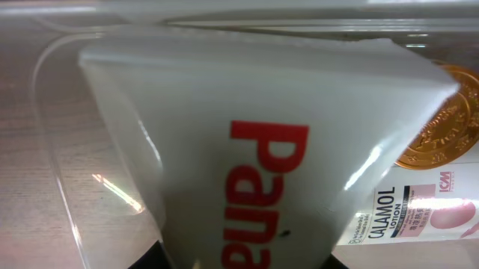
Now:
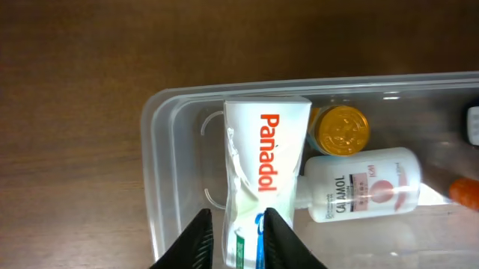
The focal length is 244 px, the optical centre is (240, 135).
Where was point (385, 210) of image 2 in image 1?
[447, 236]
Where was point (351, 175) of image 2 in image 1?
[408, 187]
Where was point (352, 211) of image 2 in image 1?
[394, 236]
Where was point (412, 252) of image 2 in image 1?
out of view
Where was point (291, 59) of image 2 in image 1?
out of view
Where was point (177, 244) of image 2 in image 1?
on the gripper
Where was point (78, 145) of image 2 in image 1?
out of view
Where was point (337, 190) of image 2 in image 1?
[379, 210]
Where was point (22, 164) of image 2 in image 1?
out of view
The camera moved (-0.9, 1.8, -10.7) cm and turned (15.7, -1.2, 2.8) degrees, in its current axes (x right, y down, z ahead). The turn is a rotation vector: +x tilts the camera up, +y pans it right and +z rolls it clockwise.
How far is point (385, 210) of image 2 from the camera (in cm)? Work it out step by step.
Match in image 1: (447, 236)
Lens distortion: small
Corrected for the turn = (447, 236) rotated by (-15.7, 1.2, -2.8) degrees = (500, 317)
Parallax in x = 500 − 385 = 115 px
Pixels from centre = 500 − 240 = 260 px
Depth = (focal length × move right − pixels from centre × move ahead) / parallax = (244 × (-0.9) − 260 × (-10.7)) / 115 = (-219.6 − (-2782)) / 115 = 2562.4 / 115 = 22.3 cm
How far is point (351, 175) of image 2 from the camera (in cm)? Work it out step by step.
Match in image 1: (408, 187)
Lens distortion: small
Corrected for the turn = (408, 187) rotated by (-15.7, 1.2, -2.8) degrees = (438, 255)
Parallax in x = 438 − 351 = 87 px
Pixels from centre = 438 − 240 = 198 px
Depth = (focal length × move right − pixels from centre × move ahead) / parallax = (244 × (-0.9) − 198 × (-10.7)) / 87 = (-219.6 − (-2118.6)) / 87 = 1899 / 87 = 21.8 cm
